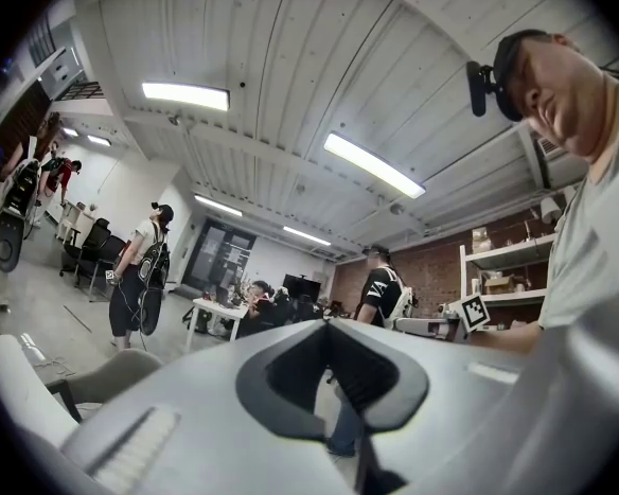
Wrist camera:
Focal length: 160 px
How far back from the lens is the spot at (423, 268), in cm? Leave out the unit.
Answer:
249.4
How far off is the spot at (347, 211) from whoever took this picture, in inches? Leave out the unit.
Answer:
119.5
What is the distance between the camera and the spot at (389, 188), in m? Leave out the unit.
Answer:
2.107
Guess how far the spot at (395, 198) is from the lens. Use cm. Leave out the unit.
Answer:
226.5
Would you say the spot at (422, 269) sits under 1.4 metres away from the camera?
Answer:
Nope
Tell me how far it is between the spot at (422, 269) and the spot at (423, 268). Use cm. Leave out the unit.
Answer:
2.8
